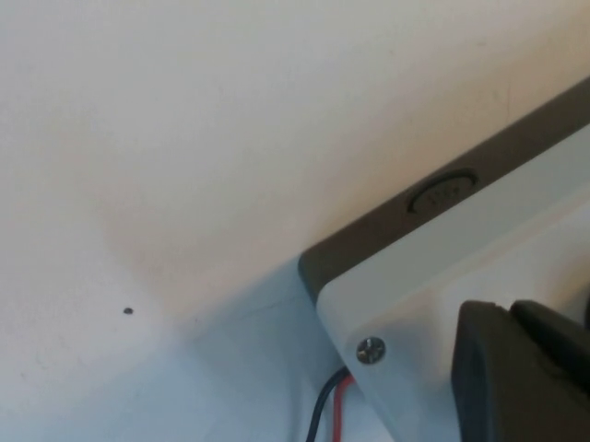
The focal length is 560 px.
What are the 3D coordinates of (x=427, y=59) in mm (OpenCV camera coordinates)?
(39, -50, 170)

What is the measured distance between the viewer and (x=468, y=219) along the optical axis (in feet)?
0.462

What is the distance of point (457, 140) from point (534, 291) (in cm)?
6.2

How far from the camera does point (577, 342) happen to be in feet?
0.321

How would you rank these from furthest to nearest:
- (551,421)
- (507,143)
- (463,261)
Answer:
(507,143) → (463,261) → (551,421)

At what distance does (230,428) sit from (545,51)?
161 millimetres

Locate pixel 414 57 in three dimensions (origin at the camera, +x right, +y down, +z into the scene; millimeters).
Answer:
(35, -51, 169)

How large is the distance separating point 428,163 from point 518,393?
4.18 inches

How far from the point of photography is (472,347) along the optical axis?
0.105 metres

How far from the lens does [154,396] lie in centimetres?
18.7

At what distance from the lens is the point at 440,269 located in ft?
0.431

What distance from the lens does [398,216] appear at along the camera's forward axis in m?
0.168

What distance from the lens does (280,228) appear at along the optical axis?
0.177 metres

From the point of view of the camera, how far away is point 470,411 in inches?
4.17

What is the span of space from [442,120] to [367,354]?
0.082m

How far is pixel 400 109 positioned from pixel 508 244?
6.1 centimetres

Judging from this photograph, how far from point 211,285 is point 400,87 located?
85 millimetres

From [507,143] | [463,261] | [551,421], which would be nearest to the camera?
[551,421]

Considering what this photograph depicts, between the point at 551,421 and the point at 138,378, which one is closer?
the point at 551,421

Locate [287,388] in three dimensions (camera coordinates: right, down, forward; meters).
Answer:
(-0.003, 0.056, 0.195)

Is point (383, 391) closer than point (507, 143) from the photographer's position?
Yes

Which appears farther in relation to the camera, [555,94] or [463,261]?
[555,94]

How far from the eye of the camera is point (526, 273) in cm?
13.1
